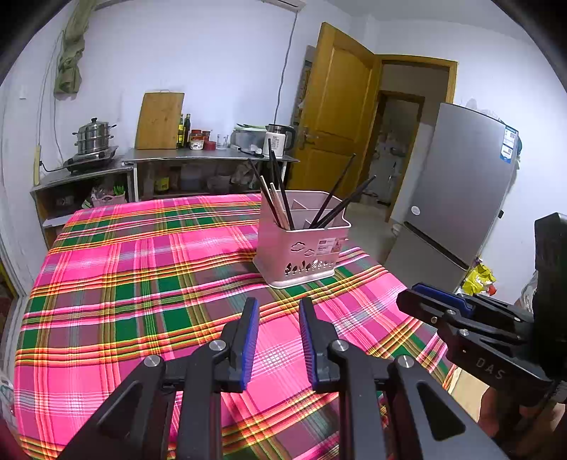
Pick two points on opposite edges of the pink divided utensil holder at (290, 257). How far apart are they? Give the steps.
True span ≈ 18.1 cm
Opposite edges: (296, 285), (309, 191)
Span in the image = sqrt((309 - 296)^2 + (285 - 191)^2) = 95 px
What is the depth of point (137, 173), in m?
1.010
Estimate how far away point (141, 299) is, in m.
0.279
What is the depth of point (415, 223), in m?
1.075
